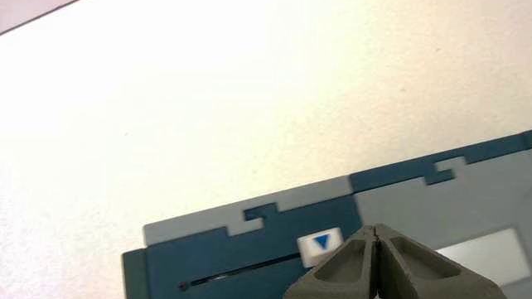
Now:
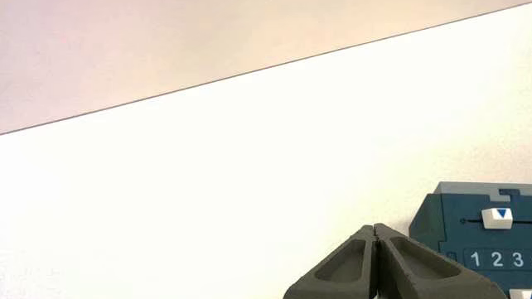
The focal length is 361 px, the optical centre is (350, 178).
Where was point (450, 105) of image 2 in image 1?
[236, 60]
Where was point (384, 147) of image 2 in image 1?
[144, 149]
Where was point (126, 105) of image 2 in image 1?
out of view
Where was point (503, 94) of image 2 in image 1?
[310, 25]
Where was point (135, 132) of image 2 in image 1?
out of view
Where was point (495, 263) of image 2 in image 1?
out of view
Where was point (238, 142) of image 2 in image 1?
out of view
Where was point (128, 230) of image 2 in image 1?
out of view
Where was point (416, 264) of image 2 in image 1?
on the gripper
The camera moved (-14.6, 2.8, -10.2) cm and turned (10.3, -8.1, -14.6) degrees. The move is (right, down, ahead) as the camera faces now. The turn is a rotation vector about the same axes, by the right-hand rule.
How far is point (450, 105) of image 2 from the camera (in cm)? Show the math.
Match in image 1: (236, 60)
Lens distortion: small
Corrected for the turn = (236, 60) rotated by (-10.3, 8.1, 14.6) degrees = (316, 114)
Shift in x = 316 - 450 = -134 px
Pixels from centre = 316 - 350 = -34 px
Depth = (focal length · move right - pixels from centre · move ahead) / shift = (361 · (-14.6) - (-34) · (-10.2)) / (-134) = (-5270.6 - 346.8) / (-134) = -5617.4 / (-134) = 41.9 cm
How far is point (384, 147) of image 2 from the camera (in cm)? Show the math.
Match in image 1: (144, 149)
Lens distortion: small
Corrected for the turn = (144, 149) rotated by (-10.3, 8.1, 14.6) degrees = (213, 172)
Shift in x = 213 - 384 = -171 px
Pixels from centre = 213 - 350 = -137 px
Depth = (focal length · move right - pixels from centre · move ahead) / shift = (361 · (-14.6) - (-137) · (-10.2)) / (-171) = (-5270.6 - 1397.4) / (-171) = -6668 / (-171) = 39.0 cm
